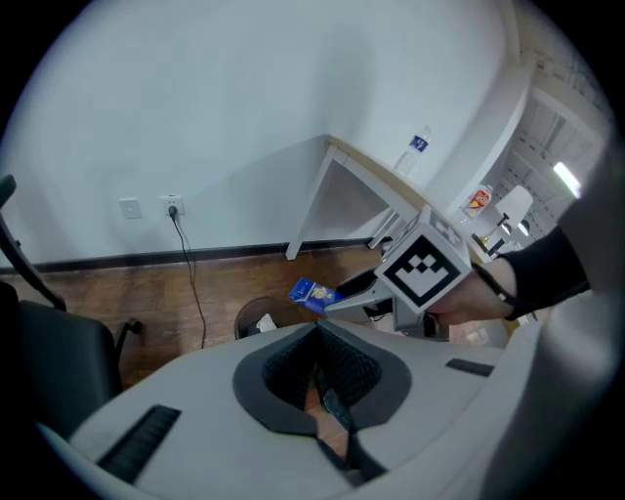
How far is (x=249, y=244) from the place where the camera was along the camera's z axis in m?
0.792

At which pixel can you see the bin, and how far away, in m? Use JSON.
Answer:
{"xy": [256, 316], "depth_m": 0.641}

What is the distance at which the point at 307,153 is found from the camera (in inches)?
20.90

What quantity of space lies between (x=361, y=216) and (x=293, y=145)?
717mm

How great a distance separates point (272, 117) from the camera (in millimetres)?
378

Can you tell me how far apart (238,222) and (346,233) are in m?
0.784

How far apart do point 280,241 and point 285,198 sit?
1.001 ft

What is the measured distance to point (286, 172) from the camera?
561 mm

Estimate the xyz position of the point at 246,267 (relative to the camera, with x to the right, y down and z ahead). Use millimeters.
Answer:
(-388, 113, 798)

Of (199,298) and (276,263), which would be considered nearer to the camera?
(199,298)

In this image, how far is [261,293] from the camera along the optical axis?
73.8 centimetres

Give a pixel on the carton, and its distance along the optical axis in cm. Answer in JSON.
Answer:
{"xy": [313, 292], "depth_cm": 23.5}

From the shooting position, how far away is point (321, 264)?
1.055 metres

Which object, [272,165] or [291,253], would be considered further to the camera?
[291,253]

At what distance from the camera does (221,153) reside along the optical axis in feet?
1.300

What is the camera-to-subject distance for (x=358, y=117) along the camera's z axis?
1.547ft

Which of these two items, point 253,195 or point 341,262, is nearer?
point 253,195

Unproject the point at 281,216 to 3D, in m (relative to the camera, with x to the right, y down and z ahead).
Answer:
(-0.166, -0.161, 0.736)

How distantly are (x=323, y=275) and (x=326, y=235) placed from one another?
0.287 meters
